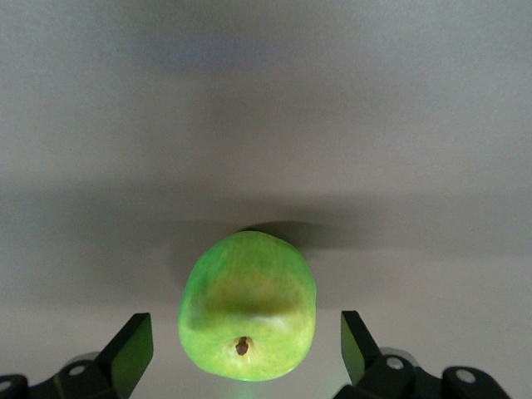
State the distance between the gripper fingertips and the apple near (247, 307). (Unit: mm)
15 millimetres
